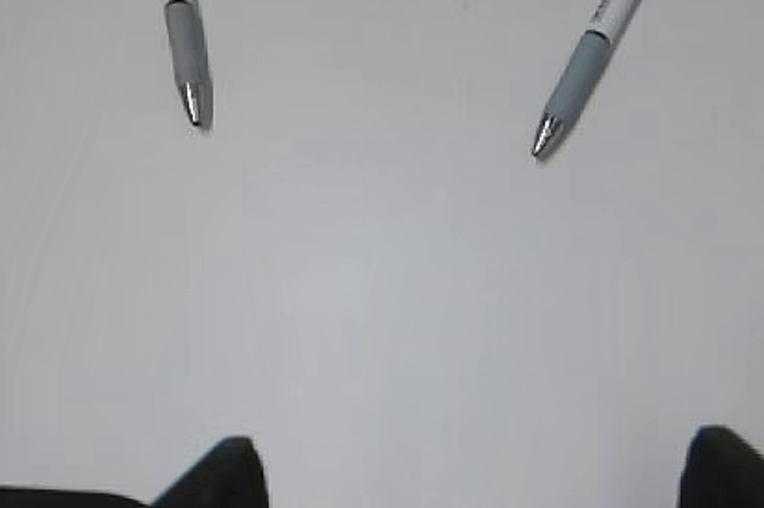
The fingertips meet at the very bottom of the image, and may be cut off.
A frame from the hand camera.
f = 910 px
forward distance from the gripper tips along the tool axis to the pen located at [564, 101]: 10 in.
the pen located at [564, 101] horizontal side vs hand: Right.
